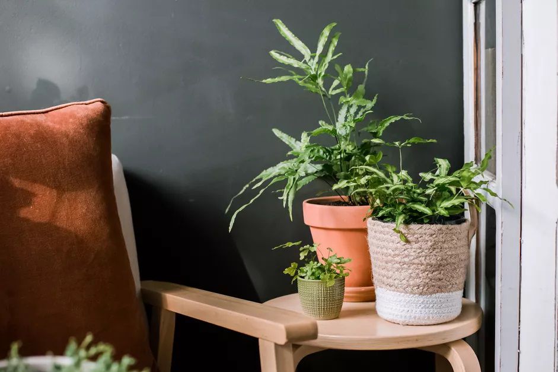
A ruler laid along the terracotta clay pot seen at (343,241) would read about 21 cm.
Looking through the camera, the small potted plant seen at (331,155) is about 164 cm away.
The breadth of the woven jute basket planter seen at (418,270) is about 17 cm.
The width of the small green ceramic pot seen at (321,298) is 8 cm.
